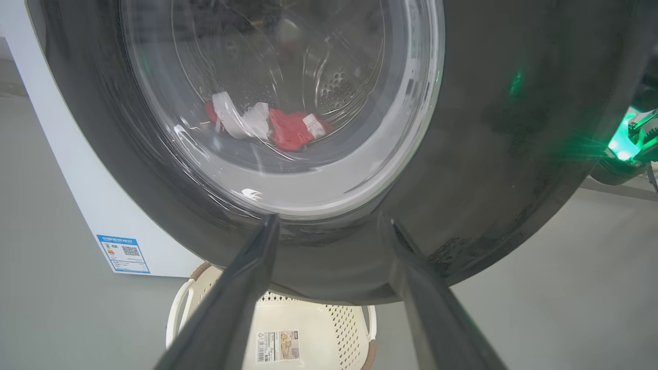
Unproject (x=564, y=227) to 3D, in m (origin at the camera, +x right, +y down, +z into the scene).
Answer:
(1.010, 0.194, 1.013)

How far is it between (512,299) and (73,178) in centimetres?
100.7

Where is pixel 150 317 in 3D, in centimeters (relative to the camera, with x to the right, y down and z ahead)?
(-34.0, 26.3, 47.0)

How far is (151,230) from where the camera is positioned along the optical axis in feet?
1.428

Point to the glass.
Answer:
(288, 128)

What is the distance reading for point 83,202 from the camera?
15.41 inches

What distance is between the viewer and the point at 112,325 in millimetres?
446

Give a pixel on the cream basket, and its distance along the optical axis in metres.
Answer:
(318, 329), 0.503 metres

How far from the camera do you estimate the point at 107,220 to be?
1.370 feet

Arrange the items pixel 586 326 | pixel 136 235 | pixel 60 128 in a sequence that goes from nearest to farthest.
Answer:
pixel 60 128 → pixel 136 235 → pixel 586 326

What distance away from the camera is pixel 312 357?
18.15 inches

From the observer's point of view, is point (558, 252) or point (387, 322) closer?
point (387, 322)

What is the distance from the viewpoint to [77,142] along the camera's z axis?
12.95 inches

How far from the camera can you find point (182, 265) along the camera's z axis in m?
0.499

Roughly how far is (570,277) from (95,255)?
1.359 meters

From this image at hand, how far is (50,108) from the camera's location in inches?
11.76

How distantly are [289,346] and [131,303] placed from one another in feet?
1.069

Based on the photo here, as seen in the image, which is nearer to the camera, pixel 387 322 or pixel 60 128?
pixel 60 128

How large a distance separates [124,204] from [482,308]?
32.28 inches
